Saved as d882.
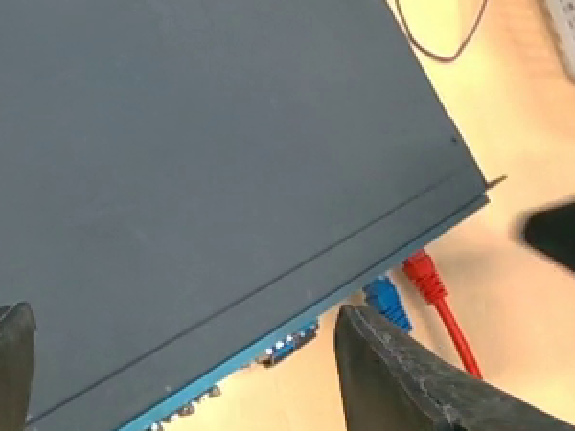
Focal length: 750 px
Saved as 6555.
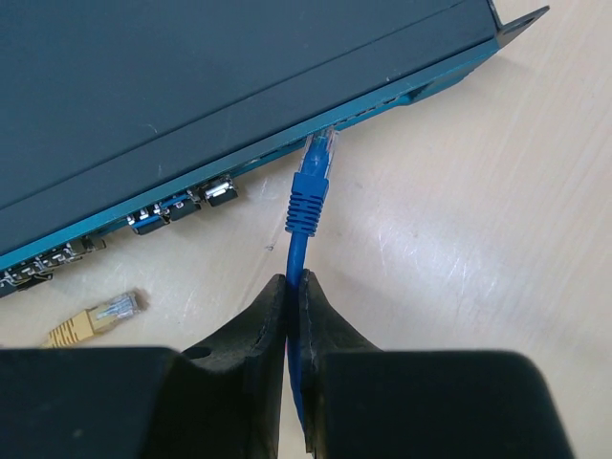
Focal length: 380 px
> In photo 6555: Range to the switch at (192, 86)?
Approximately 5.4 inches.
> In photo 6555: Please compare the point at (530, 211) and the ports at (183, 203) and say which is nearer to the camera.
The ports at (183, 203).
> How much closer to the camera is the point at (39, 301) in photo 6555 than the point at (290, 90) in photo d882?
5.4 inches.
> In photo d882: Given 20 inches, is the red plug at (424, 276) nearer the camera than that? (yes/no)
Yes.
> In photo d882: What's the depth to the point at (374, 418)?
Approximately 4.8 inches.
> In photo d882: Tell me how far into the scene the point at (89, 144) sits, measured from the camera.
Approximately 10.1 inches.
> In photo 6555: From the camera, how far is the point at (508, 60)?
Approximately 7.1 inches.
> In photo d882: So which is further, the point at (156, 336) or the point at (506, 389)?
The point at (506, 389).
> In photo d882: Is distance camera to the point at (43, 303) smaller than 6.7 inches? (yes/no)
No.
